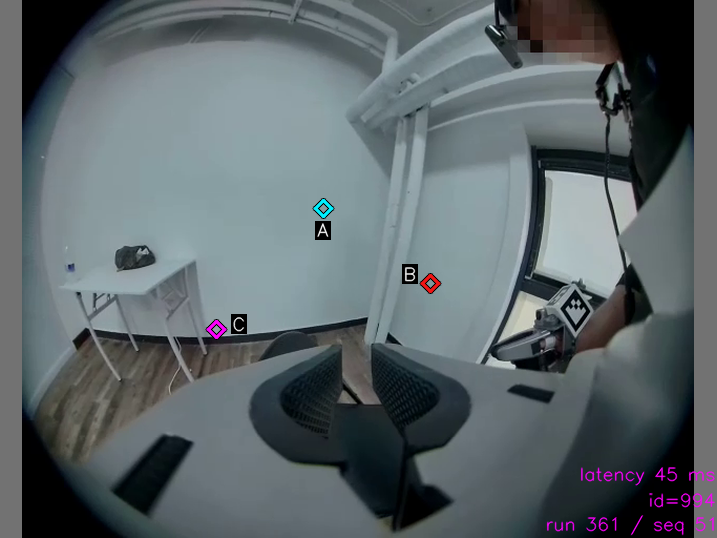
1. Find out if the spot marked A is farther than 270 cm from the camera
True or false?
false
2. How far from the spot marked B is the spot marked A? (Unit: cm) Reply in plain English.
101.0 cm or so.
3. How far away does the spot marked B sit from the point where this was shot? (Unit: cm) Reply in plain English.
The depth is 111.4 cm.
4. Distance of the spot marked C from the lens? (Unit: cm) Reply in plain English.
Depth: 102.7 cm.
